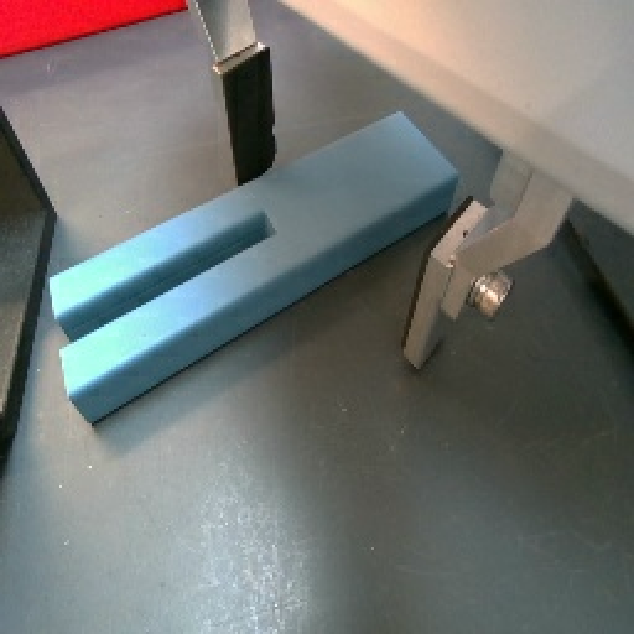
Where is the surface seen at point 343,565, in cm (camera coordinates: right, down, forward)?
(0.9, 5.1, 10.4)

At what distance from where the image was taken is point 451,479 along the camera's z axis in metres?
0.114

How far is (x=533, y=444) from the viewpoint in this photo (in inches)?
4.66

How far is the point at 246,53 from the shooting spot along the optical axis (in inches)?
5.78

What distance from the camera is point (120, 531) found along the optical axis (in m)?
0.108

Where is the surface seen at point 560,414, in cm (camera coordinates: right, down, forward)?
(8.1, 2.4, 12.3)

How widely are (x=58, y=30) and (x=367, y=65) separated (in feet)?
0.613

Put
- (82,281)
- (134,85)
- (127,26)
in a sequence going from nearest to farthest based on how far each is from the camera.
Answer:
(82,281) < (134,85) < (127,26)

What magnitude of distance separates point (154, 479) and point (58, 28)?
22.9 centimetres

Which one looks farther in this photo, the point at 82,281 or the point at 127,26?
the point at 127,26

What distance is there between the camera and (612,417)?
0.122 metres

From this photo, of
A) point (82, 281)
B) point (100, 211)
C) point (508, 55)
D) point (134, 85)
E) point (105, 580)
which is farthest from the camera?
point (134, 85)

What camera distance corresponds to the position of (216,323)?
12.6 centimetres

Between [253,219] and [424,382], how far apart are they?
2.96 inches

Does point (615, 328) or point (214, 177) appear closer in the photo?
point (615, 328)

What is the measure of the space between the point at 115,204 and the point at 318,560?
0.140m

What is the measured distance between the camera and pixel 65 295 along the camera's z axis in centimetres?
12.7

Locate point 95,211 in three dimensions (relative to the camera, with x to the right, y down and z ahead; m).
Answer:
(-0.094, -0.034, 0.167)

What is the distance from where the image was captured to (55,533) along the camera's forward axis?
10.8 centimetres

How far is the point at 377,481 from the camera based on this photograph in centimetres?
11.4

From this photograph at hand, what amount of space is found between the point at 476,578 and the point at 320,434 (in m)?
0.052

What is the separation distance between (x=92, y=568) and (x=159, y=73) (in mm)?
195

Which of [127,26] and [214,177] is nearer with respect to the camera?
[214,177]
